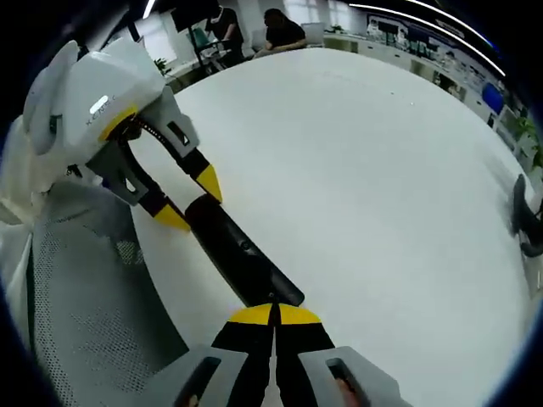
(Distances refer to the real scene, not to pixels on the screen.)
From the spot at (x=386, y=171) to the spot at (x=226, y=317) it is 23.6 centimetres.
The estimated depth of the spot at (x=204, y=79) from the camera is 54.8 centimetres.
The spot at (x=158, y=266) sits 16.9 centimetres from the camera.
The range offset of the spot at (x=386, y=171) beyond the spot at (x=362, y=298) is 5.7 centimetres.
